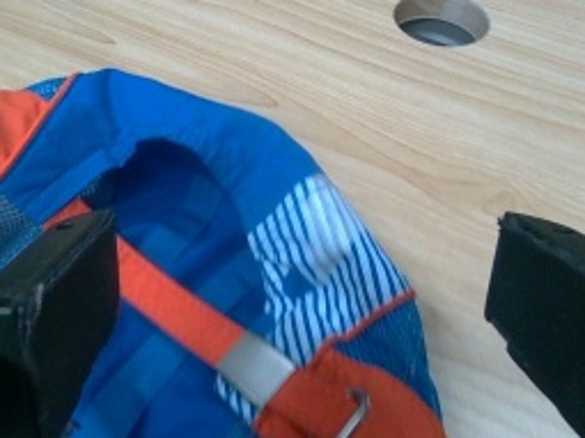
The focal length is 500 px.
1. So how much further back is the point at (x=269, y=28) than the point at (x=313, y=170), then?
1) 21.9 cm
2) 44.2 cm
3) 10.8 cm
3
2. What's nearer the camera in this picture, the point at (x=359, y=356) or the point at (x=464, y=35)?
1) the point at (x=359, y=356)
2) the point at (x=464, y=35)
1
3. Could you estimate how far the point at (x=191, y=56) is from the camera?
1) 38.7 cm
2) 59.8 cm
3) 92.4 cm
4) 25.1 cm
4
4. Could you tell me how far apart the point at (x=269, y=28) and the point at (x=191, y=56) really are?
1) 8.0 cm
2) 13.9 cm
3) 4.6 cm
3
5. closest to cam between the point at (x=152, y=384) and the point at (x=17, y=225)?
1) the point at (x=152, y=384)
2) the point at (x=17, y=225)
1
6. The point at (x=464, y=35) is how far from the point at (x=359, y=356)?
1) 6.0 cm
2) 20.0 cm
3) 8.9 cm
4) 13.4 cm
2
7. If I drew a straight line from the point at (x=313, y=170) to the point at (x=152, y=384), how long would it be?
1) 4.3 cm
2) 8.3 cm
2
